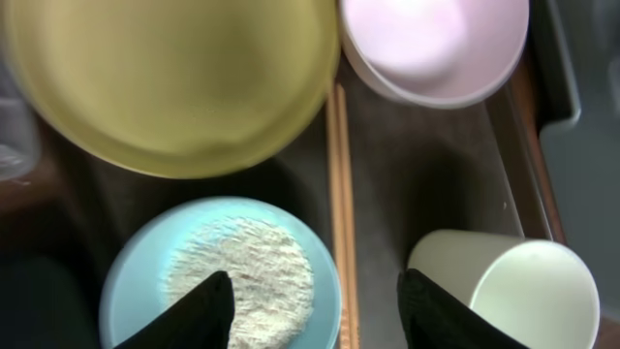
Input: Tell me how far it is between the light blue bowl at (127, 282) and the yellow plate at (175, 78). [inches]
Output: 5.0 inches.
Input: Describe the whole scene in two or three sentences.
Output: Several pieces of tableware in different colours are spread over a dark surface, including a yellow dish, a pink bowl, a light blue dish and a white cup on its side. Two thin wooden sticks lie between them, and the light blue dish has something whitish and rough-textured in it. Two dark gripper fingers reach in from the bottom edge.
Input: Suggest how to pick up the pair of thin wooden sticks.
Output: Pinch both together across their narrow width.
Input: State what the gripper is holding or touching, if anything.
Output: The gripper doesn't appear to be holding anything between its dark fingers.
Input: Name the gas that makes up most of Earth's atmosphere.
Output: Nitrogen
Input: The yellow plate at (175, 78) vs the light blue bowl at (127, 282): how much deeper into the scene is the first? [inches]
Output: 1.1 inches.
